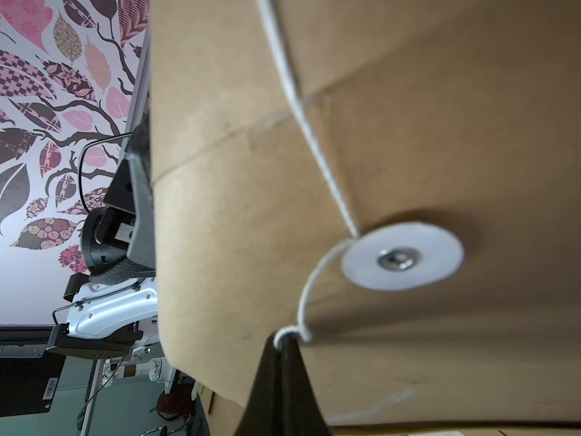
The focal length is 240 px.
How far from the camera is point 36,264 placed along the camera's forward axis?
58.4cm

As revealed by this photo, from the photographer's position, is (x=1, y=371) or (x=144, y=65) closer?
(x=144, y=65)

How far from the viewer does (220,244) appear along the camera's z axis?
64 mm

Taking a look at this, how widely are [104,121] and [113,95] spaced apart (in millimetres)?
63

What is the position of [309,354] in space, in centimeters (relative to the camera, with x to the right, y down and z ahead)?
(0.8, 5.2, 10.3)

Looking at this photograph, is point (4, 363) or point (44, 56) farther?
point (4, 363)

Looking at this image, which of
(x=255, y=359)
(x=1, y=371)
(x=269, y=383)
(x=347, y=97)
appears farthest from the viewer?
(x=1, y=371)

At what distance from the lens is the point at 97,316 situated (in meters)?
0.28

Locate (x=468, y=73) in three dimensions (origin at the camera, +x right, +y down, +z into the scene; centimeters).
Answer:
(2.7, -2.0, 3.8)

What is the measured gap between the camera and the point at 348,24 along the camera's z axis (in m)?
0.04

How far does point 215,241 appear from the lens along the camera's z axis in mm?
64

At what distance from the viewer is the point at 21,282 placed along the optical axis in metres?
0.58

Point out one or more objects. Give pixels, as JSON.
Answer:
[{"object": "string", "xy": [309, 287]}]

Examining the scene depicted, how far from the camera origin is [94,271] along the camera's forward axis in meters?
0.18

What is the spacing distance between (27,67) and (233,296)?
75.0 centimetres

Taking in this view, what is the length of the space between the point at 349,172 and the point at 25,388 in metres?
1.04

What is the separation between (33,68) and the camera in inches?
19.18

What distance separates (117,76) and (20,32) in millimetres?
173
